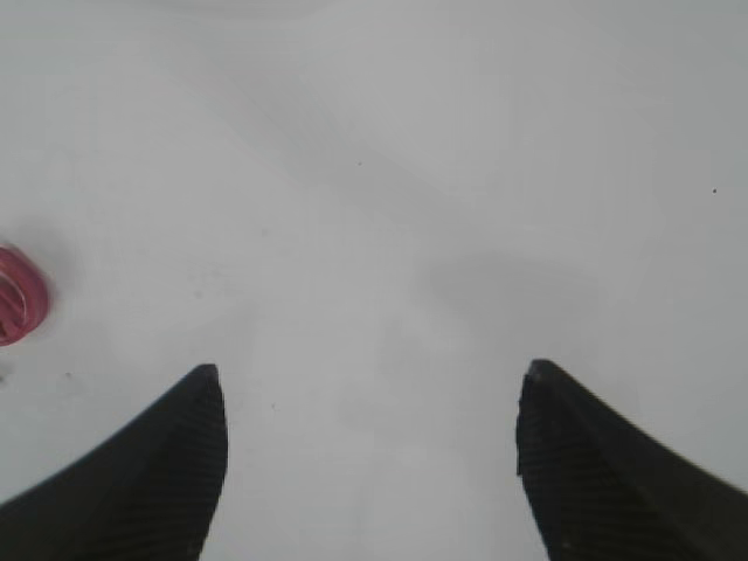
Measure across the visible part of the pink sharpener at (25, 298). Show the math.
True size ≈ 3.8 cm
Endpoints: (25, 256), (25, 336)
Apparent size = 336 − 256 = 80 px
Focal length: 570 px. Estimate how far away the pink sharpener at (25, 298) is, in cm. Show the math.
Distance from the camera = focal length × true size ÷ apparent size = 570 × 3.8 ÷ 80 = 27.1 cm
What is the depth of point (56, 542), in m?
0.062
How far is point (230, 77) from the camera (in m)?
0.271
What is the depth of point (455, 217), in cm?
29.9
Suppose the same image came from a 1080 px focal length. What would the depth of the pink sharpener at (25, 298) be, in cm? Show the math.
Distance from the camera = focal length × true size ÷ apparent size = 1080 × 3.8 ÷ 80 = 51.3 cm
